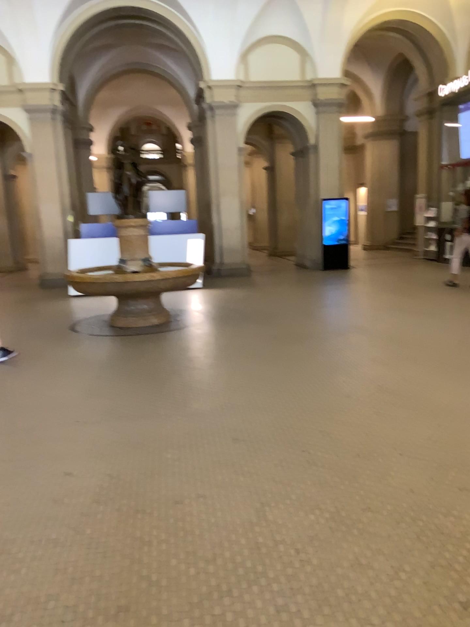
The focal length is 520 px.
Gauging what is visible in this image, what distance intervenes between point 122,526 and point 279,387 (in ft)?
7.01

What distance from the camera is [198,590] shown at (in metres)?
2.05

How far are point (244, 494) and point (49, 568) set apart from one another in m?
0.99

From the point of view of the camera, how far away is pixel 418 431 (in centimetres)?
338

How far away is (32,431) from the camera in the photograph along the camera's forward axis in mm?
3695

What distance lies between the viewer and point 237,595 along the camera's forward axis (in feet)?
6.60

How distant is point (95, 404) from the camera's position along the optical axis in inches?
165

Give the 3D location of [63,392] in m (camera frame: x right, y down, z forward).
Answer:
(-1.49, 0.70, 4.51)

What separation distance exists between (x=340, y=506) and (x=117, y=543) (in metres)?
1.08

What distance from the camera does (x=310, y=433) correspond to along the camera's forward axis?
136 inches

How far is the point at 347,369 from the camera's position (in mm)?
4715

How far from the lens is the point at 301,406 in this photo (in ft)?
12.9

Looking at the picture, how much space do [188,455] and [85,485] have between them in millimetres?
633

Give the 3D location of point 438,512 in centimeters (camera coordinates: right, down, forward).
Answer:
(97, 96, 248)

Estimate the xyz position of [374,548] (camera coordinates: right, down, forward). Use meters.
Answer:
(0.60, 1.02, 2.24)

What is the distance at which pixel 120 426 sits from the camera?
371cm

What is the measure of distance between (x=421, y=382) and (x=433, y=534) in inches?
83.2
